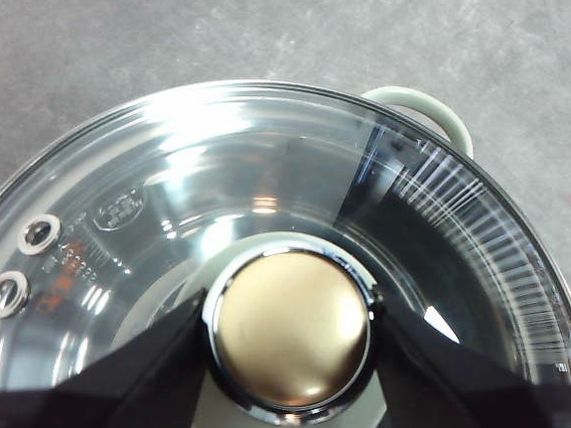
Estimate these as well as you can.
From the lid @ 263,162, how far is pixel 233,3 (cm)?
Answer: 26.5 cm
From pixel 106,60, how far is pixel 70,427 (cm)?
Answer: 37.2 cm
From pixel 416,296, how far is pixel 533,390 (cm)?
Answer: 18.7 cm
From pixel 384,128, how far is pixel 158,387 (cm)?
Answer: 16.1 cm
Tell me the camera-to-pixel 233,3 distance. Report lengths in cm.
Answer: 42.0 cm
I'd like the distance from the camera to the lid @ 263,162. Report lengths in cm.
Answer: 22.1 cm
